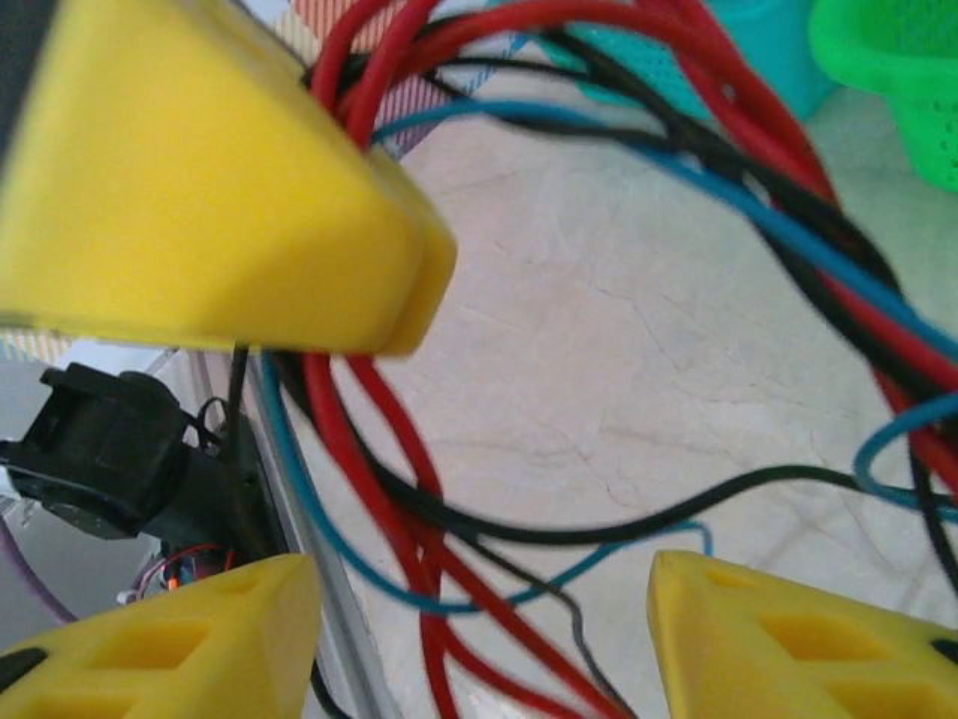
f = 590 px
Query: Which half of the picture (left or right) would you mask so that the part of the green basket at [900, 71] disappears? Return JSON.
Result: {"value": "right"}
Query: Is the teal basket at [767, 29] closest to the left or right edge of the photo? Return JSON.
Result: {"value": "right"}
